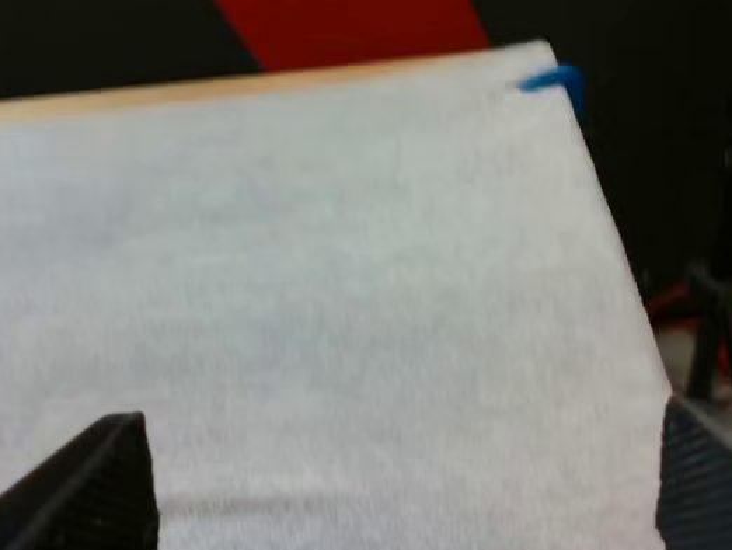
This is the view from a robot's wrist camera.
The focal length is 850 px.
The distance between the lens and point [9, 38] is 41.8 inches.
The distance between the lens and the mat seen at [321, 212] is 26.5 inches.
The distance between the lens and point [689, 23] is 40.5 inches.
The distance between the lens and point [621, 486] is 18.2 inches.
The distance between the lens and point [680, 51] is 41.4 inches.
